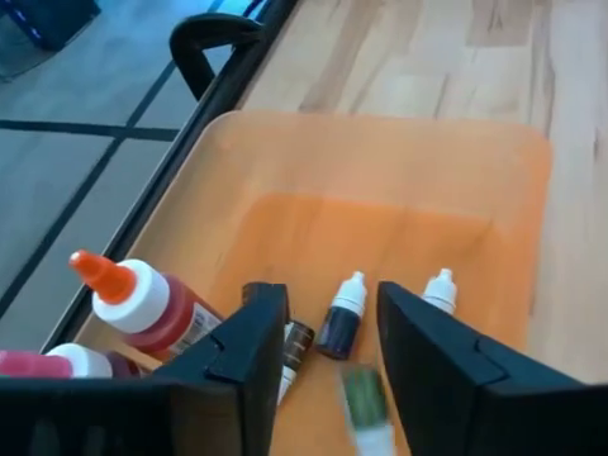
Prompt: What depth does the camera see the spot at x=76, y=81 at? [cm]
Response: 232.4 cm

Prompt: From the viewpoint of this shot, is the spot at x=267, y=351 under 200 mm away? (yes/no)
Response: yes

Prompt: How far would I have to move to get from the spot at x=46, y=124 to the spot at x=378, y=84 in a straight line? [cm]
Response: 237.2 cm

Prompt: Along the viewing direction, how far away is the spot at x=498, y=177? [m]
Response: 0.206 m

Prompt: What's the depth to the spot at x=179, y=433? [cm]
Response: 3.8 cm

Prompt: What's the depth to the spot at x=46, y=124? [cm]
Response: 215.9 cm

